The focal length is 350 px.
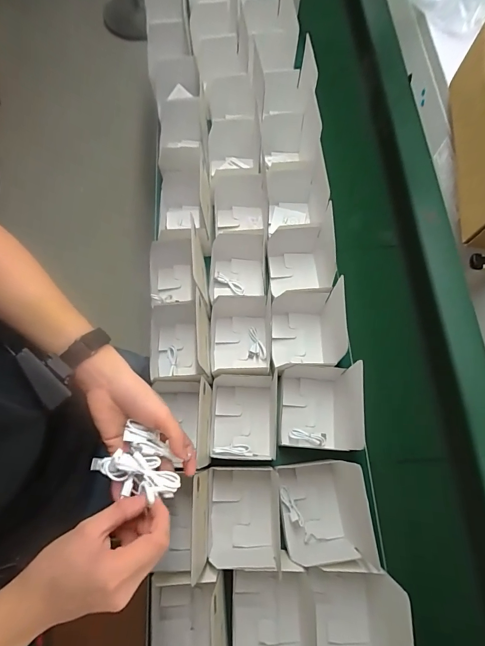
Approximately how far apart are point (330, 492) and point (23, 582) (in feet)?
1.659

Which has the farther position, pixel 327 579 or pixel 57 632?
pixel 57 632

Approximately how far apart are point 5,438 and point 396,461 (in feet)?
2.340

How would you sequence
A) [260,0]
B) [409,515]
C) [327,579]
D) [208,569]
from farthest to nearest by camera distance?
[260,0], [409,515], [327,579], [208,569]

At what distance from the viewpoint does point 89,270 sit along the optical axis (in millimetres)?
1129

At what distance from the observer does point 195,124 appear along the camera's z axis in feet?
2.993

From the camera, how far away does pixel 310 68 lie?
2.804 feet

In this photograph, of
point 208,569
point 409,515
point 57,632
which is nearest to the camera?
point 208,569

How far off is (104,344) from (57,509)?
27.9cm

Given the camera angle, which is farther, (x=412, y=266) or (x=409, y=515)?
(x=412, y=266)

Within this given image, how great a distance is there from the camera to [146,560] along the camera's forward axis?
0.296 m

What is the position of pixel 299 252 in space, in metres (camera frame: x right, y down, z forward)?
(0.136, -0.169, 0.837)

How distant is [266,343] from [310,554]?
411 millimetres

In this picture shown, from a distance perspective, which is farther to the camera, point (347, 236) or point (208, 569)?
point (347, 236)

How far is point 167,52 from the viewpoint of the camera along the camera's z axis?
993mm

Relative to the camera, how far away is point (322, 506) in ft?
2.100

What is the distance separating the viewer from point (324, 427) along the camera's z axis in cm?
69.6

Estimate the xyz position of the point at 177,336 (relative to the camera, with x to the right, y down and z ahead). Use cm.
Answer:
(-14.3, 3.0, 76.3)

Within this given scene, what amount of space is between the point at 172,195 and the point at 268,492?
721 mm

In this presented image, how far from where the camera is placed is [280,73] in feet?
2.935

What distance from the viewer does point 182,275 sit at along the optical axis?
32.18 inches

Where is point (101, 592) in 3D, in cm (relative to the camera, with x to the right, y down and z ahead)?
(-11.5, 22.1, 27.6)

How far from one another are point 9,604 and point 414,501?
2.383 ft
